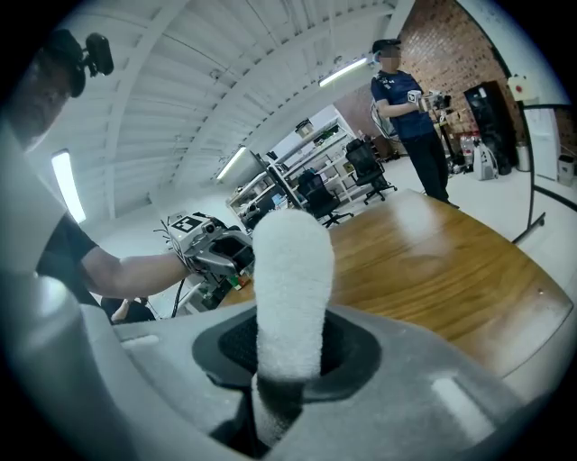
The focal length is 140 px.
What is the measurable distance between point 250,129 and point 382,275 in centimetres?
394.4

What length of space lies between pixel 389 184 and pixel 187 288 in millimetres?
3968

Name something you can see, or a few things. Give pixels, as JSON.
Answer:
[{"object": "cloth", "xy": [290, 287]}]

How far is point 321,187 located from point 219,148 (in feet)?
8.644

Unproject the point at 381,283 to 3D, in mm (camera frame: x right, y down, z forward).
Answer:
(176, 99, 227)

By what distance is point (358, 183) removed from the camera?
87.00 inches

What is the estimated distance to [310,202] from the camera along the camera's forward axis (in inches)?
99.34

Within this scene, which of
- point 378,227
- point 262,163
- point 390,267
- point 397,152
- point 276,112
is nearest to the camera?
point 390,267

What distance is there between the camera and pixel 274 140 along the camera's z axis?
357.9cm

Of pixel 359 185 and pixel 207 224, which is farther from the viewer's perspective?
pixel 359 185

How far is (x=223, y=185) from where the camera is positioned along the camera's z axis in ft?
13.452

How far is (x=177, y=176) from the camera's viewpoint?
2.405m

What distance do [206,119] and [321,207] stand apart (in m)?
2.577

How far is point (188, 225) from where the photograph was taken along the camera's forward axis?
0.250m

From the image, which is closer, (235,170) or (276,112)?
(276,112)

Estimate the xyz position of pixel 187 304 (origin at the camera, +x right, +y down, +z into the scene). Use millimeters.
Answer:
(-1274, 907, 1344)

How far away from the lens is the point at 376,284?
0.234m

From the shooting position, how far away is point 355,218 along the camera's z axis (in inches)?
20.34
